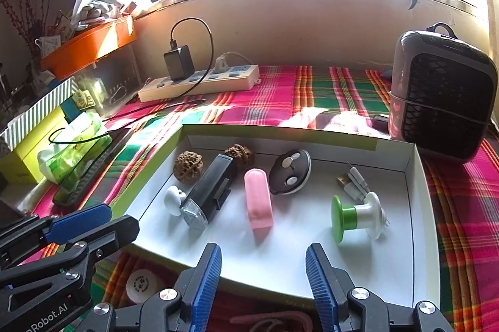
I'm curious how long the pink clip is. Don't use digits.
five centimetres
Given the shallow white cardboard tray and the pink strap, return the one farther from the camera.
the shallow white cardboard tray
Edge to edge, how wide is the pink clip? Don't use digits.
two centimetres
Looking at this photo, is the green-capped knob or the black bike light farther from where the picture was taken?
the black bike light
